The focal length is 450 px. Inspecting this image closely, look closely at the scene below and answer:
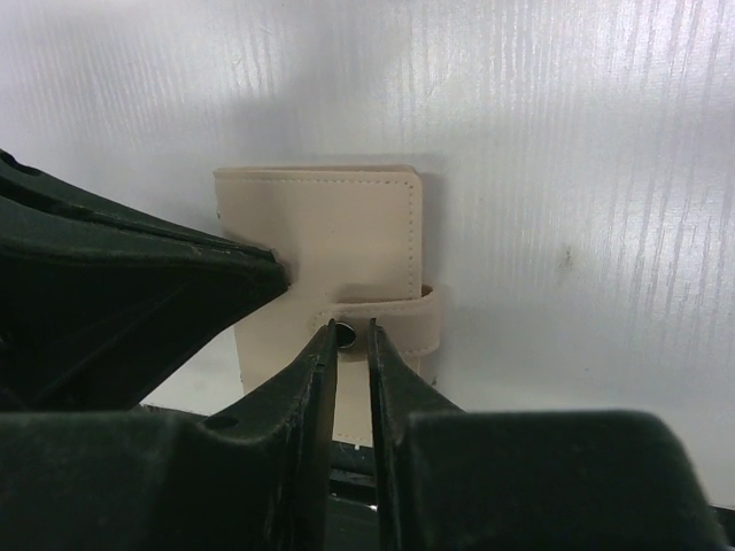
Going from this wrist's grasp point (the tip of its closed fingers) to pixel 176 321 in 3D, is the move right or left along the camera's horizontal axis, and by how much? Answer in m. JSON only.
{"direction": "left", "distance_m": 0.053}

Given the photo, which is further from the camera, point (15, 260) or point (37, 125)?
point (37, 125)

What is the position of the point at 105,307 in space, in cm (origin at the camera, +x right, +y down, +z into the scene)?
(-7.1, 0.8, 11.9)

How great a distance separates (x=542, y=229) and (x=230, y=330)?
134 mm

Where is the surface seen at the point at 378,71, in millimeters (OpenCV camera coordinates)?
(2, -66, 144)

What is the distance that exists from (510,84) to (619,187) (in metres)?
0.044

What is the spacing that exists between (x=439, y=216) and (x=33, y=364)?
0.403 ft

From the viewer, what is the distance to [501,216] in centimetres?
14.5

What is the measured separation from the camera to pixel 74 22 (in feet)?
0.577

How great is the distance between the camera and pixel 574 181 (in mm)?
135

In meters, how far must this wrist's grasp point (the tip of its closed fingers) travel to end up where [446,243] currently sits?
0.045

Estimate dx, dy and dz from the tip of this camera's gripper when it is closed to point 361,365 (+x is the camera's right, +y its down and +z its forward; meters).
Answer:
(0.003, 0.013, 0.018)

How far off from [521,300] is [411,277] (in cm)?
3.8

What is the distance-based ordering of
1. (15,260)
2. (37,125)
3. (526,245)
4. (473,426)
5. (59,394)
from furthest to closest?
1. (37,125)
2. (526,245)
3. (59,394)
4. (15,260)
5. (473,426)

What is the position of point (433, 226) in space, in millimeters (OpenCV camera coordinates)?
(21, -17, 153)

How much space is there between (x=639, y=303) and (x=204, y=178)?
16.1 centimetres

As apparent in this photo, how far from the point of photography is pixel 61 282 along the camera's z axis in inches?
4.24

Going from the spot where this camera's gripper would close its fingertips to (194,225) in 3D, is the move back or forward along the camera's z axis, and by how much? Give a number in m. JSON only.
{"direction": "forward", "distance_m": 0.037}

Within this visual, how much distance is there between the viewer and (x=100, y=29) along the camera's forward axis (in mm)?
173

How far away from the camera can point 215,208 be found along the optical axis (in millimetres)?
180

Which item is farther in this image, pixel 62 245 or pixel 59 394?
pixel 59 394

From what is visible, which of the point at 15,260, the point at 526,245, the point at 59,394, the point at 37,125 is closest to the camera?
the point at 15,260

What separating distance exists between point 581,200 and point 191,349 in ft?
0.425

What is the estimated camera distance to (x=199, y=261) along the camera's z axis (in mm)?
130

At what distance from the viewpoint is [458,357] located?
165mm

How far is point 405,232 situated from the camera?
145 millimetres

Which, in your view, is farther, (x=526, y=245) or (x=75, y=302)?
(x=526, y=245)
